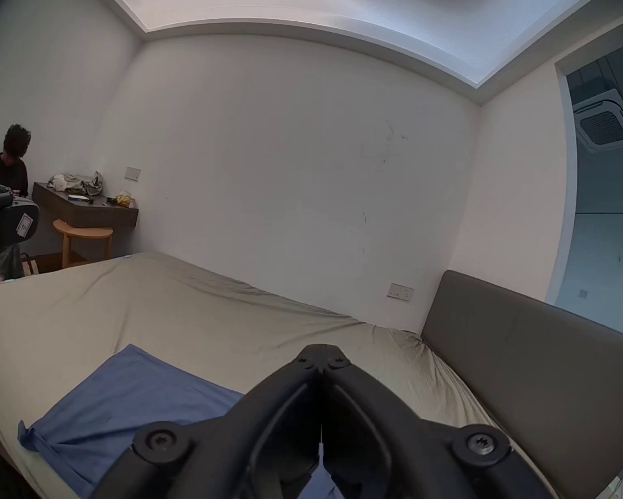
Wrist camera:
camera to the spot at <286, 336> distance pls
98.9 centimetres
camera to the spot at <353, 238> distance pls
143.3 centimetres
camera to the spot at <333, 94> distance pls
135.0 centimetres
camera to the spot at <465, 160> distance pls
135.0 centimetres
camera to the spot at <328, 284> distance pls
146.5 centimetres
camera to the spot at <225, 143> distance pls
140.7 centimetres
